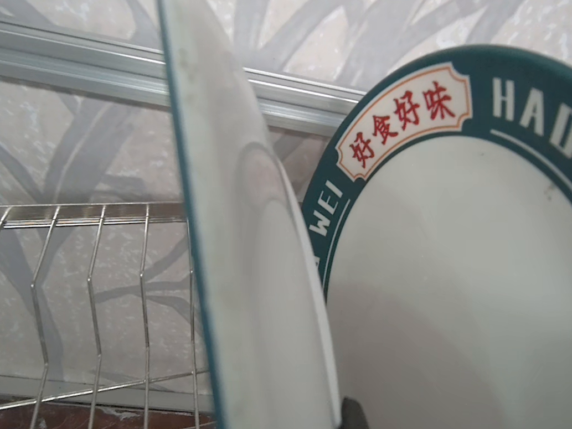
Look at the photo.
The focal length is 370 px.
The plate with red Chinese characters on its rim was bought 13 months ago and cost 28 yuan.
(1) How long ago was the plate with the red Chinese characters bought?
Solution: 13 months ago
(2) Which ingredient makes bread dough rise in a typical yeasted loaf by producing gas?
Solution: Yeast
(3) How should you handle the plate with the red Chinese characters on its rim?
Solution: Grip it gently but firmly by the rim and lift it slowly so it doesn't knock against the plate beside it.
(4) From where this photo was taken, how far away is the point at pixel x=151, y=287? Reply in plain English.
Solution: The depth is 16.6 inches.
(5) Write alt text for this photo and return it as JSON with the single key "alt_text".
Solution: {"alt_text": "Two green-edged plates standing upright beside a metal wire rack, in front of a wall with a grey branch-like pattern"}
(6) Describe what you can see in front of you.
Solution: Two pale plates with green edges stand upright, one seen almost edge-on and the other facing you with red Chinese characters and white lettering on its rim. A metal wire rack is on the left. Behind them is a light wall with a grey branch-like pattern and a metallic strip running across it.
